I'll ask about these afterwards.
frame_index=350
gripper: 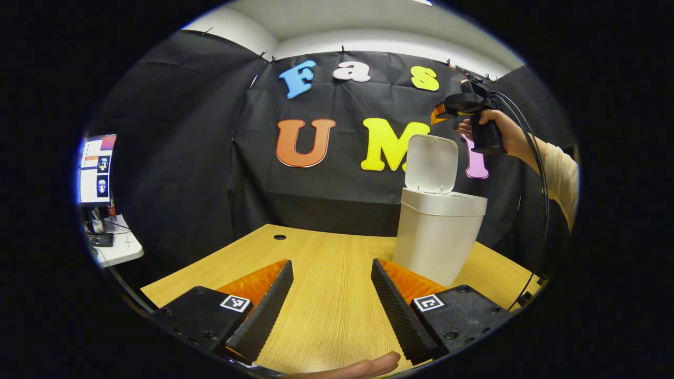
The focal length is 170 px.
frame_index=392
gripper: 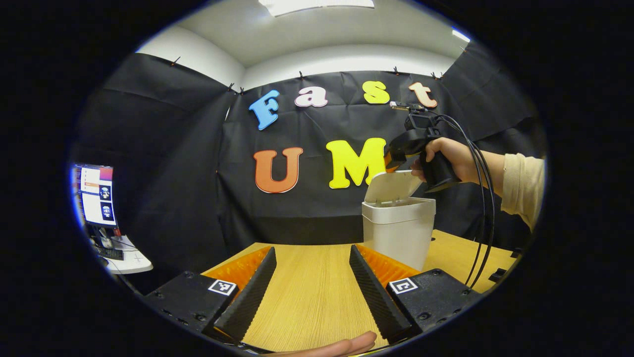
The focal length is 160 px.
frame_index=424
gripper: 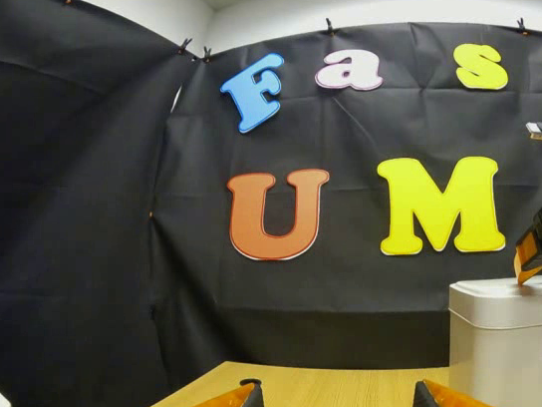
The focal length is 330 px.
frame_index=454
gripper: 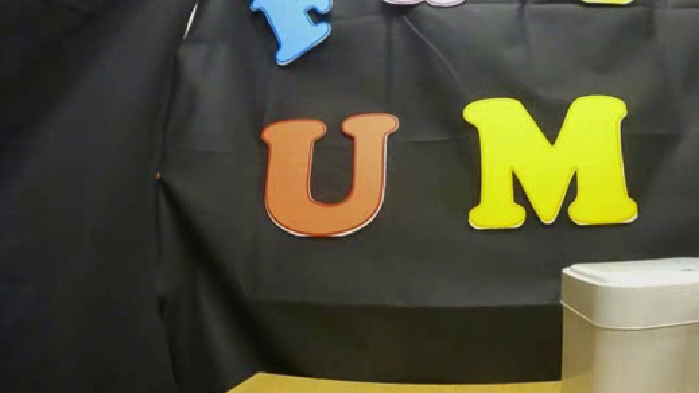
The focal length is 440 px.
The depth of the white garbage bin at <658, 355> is 283 mm.
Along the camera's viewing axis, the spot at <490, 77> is 885 mm out.
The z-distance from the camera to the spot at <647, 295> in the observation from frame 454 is 293 mm.
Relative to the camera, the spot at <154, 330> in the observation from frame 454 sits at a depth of 865 mm.
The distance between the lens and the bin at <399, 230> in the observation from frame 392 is 326 mm.
